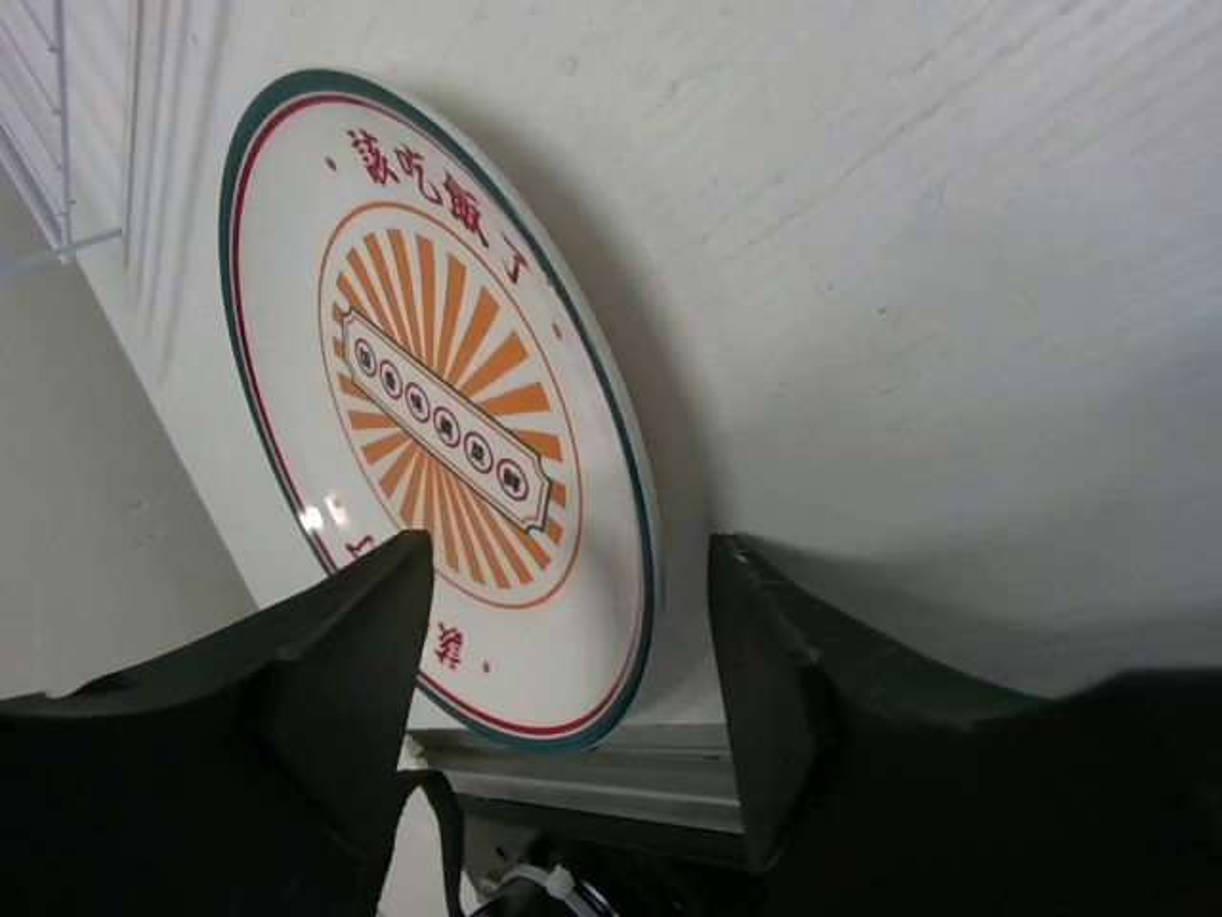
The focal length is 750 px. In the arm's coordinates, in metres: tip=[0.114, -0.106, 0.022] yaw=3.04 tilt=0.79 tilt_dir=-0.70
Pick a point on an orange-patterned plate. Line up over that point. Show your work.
Orange-patterned plate: at (430, 383)
Going straight down, the gripper lands at: (624, 515)
Error right in the picture ≈ -0.069 m
Error up in the picture ≈ 0.012 m
Picture right, in the arm's axes = (cos(yaw), sin(yaw)) = (cos(3.04), sin(3.04)) = (-0.995, 0.101)
Picture up, in the arm's axes = (-sin(yaw), cos(yaw)) = (-0.101, -0.995)
Move = error right × picture right + error up × picture up = -0.069 × (-0.995, 0.101) + 0.012 × (-0.101, -0.995) = (0.067, -0.019) m
Target = tip + move = (0.114, -0.106) + (0.067, -0.019) = (0.181, -0.125) m
Distance to move = √(0.067² + (-0.019)²) = 0.070 m
Lined up already (within 0.02 m)? 0.070 ≥ 0.02, so no
